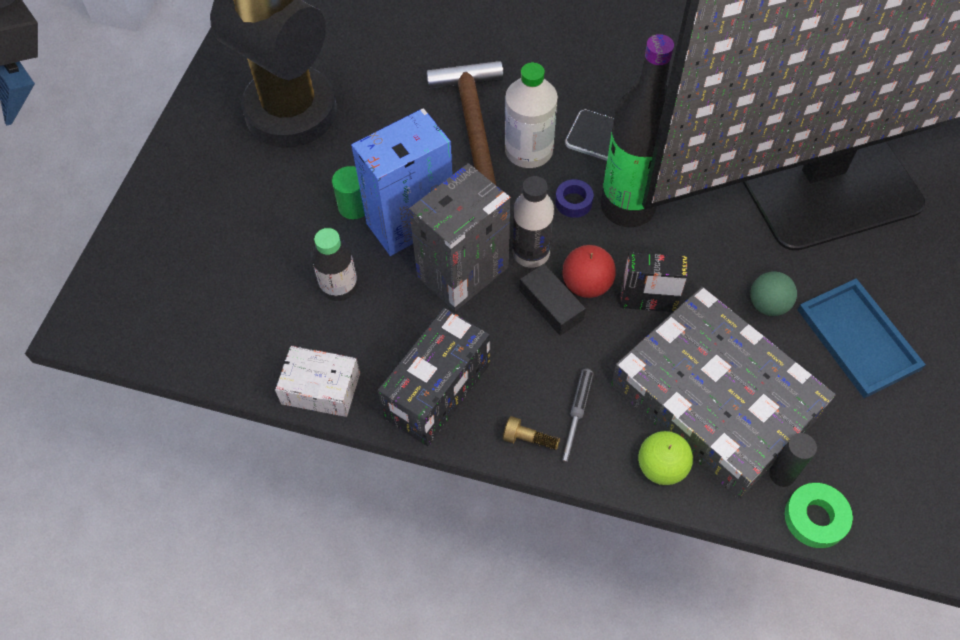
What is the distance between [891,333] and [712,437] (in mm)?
304

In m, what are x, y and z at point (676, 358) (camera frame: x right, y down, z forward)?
(0.234, 0.046, 1.182)

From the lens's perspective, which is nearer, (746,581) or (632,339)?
(632,339)

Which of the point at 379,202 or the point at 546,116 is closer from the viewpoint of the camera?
the point at 379,202

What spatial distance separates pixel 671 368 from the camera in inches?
46.28

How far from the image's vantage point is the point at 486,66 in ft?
4.79

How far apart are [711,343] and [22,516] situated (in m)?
1.40

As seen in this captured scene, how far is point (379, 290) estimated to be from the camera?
1.30 m

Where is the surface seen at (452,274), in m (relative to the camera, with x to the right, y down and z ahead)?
(-0.033, -0.055, 1.206)

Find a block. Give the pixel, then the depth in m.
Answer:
(552, 299), 1.258 m

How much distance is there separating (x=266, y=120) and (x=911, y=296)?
0.91 m

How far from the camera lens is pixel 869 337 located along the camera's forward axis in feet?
4.12

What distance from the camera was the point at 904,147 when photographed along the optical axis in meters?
1.41

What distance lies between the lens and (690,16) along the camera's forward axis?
3.235 ft

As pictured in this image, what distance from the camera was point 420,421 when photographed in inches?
44.72

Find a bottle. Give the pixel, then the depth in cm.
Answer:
(532, 223), 123.0 cm

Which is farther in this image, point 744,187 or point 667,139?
point 744,187

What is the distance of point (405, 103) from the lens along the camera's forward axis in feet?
4.79

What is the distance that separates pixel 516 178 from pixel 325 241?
317 millimetres
